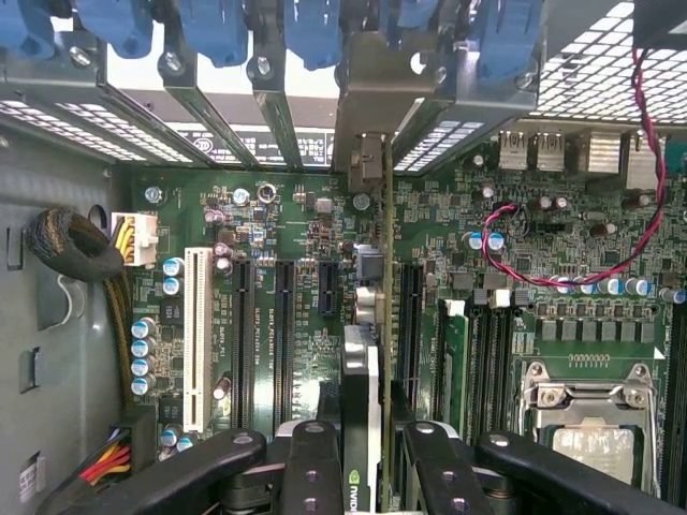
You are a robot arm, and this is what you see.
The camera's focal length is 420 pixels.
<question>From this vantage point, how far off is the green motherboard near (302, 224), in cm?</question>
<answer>20.9 cm</answer>
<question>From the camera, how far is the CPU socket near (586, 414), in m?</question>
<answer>0.214 m</answer>
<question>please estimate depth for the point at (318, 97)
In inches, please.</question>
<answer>4.1 in</answer>
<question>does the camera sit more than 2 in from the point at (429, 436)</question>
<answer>Yes</answer>
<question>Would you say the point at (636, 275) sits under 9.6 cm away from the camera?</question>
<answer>No</answer>
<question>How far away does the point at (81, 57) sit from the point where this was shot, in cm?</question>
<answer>9.4 cm</answer>
